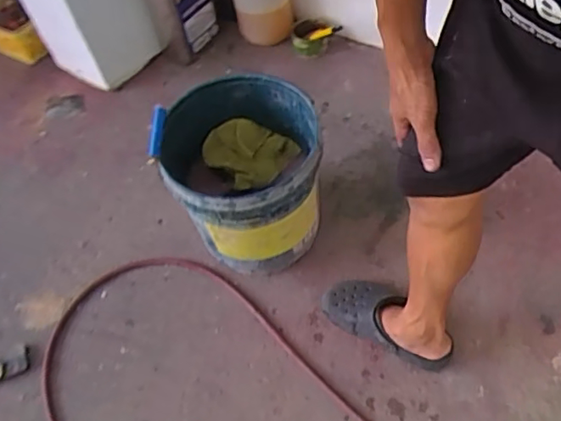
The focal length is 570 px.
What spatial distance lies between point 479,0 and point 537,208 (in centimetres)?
81.1

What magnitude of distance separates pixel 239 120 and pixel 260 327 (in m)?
0.442

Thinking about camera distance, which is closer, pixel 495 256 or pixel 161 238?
pixel 495 256

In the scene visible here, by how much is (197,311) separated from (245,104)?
0.457 meters

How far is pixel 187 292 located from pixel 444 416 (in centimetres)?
59.0

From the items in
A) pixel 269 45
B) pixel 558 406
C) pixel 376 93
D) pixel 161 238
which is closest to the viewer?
pixel 558 406

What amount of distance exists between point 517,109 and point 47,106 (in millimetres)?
1494

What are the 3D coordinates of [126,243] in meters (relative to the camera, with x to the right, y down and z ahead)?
(-0.368, 0.078, 1.387)

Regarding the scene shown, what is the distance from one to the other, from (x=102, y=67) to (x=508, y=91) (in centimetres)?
127.5

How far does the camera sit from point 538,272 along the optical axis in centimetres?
120.0

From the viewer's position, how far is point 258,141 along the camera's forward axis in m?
1.233

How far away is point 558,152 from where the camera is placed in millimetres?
601

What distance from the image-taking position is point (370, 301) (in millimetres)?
1149

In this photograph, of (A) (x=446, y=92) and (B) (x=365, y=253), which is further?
(B) (x=365, y=253)

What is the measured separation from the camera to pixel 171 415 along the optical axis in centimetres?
111.5

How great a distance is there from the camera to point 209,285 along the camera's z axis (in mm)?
1268

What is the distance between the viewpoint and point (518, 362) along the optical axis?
3.566 ft

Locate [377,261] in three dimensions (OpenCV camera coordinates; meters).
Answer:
(0.212, 0.111, 1.248)

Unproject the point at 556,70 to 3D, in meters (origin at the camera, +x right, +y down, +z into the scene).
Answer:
(0.292, -0.148, 0.596)

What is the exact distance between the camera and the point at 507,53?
0.601 metres

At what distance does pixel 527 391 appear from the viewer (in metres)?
1.053

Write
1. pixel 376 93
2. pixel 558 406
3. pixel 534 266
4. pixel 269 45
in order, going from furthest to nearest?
1. pixel 269 45
2. pixel 376 93
3. pixel 534 266
4. pixel 558 406

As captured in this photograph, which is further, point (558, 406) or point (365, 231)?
point (365, 231)
